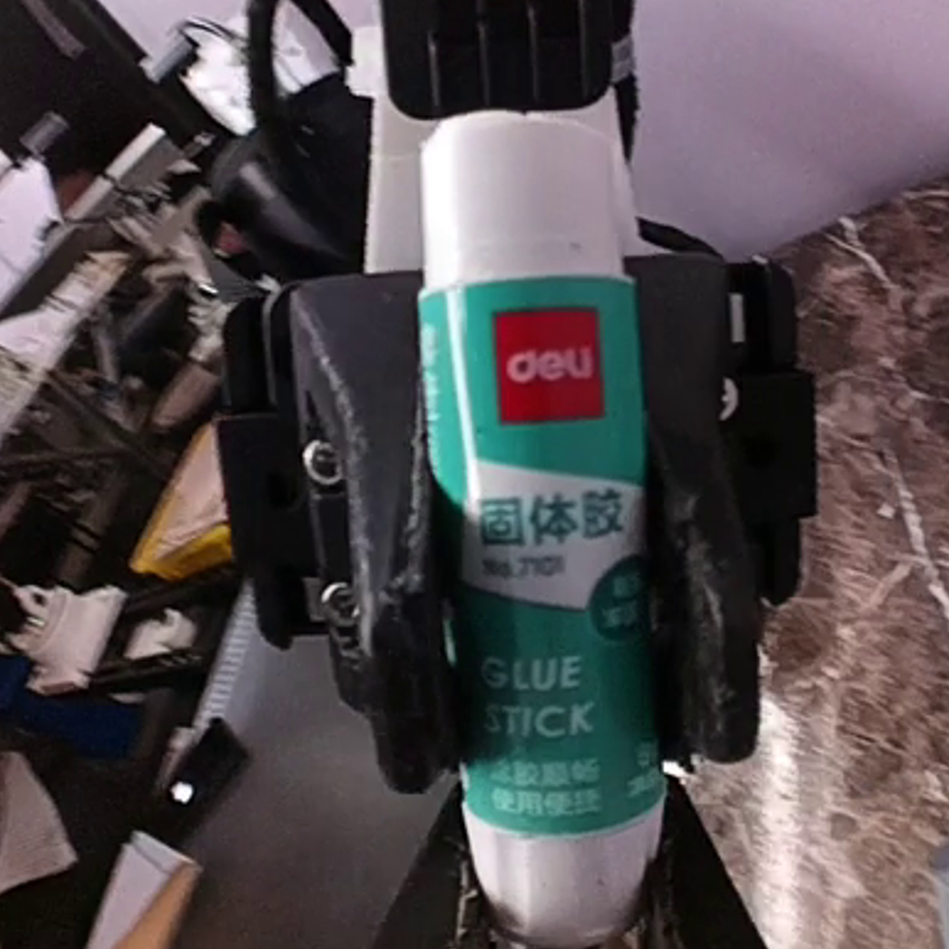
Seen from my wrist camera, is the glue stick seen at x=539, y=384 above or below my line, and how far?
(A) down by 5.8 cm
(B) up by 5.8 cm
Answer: (B)
